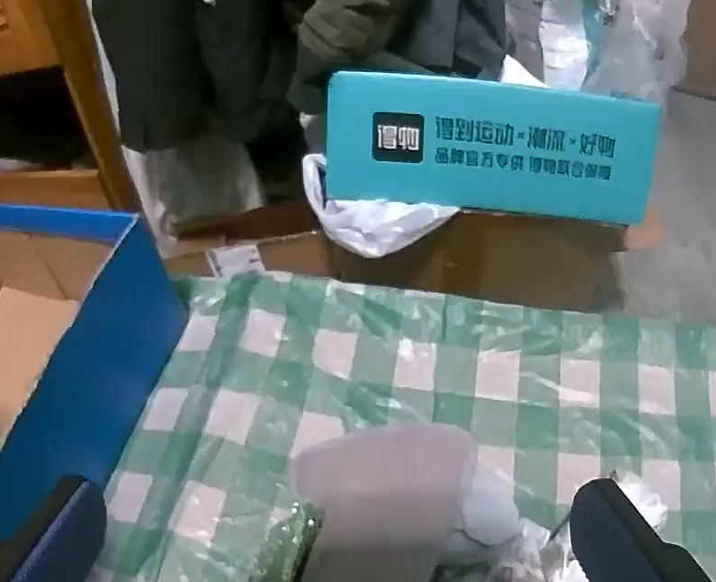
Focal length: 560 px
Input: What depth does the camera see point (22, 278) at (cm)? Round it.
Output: Approximately 44 centimetres.
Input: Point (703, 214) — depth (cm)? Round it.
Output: Approximately 104 centimetres.
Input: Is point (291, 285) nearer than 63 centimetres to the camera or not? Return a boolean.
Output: True
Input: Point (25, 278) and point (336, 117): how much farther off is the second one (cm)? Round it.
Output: Approximately 11 centimetres.
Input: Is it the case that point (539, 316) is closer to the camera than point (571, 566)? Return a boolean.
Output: False
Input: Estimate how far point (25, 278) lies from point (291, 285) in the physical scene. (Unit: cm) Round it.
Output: Approximately 25 centimetres.
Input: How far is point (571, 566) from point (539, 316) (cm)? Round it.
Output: Approximately 18 centimetres.
